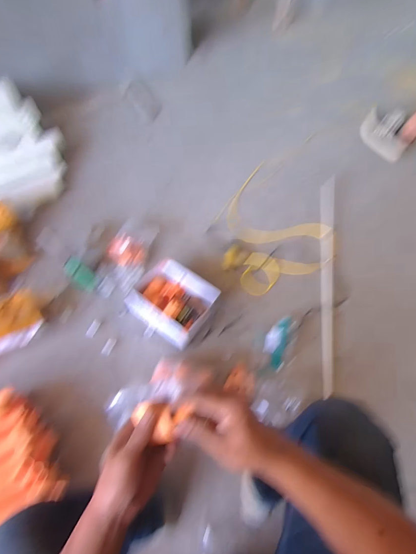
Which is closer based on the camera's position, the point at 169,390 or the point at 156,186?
the point at 169,390

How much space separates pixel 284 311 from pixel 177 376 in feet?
1.505

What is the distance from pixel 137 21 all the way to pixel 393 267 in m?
2.022

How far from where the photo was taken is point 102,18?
1.838 m

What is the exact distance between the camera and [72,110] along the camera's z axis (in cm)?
163.5

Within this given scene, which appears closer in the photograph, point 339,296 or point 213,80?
point 339,296

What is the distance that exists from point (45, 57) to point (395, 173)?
200.3 cm

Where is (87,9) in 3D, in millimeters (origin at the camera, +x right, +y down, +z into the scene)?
(-671, -1480, 1799)

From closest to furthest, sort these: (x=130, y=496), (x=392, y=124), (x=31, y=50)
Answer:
(x=130, y=496), (x=392, y=124), (x=31, y=50)

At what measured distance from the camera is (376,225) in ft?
4.003

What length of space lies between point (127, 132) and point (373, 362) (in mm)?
1693

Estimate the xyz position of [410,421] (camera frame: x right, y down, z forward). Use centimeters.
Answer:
(63.9, 45.8, 87.1)

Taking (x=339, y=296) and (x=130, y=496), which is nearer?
(x=130, y=496)

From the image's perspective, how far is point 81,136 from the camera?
1.615 m

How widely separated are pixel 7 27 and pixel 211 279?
5.741ft

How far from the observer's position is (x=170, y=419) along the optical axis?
36.0 cm

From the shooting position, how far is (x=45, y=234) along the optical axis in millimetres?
1178

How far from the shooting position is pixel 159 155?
178.3 centimetres

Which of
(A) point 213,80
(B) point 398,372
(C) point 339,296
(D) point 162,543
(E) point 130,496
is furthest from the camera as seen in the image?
(A) point 213,80

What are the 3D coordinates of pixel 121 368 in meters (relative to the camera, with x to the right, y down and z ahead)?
(-0.317, 0.341, 1.036)

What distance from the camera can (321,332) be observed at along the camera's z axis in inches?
41.41

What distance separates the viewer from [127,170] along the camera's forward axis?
1.609 meters

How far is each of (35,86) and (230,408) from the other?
2.039m
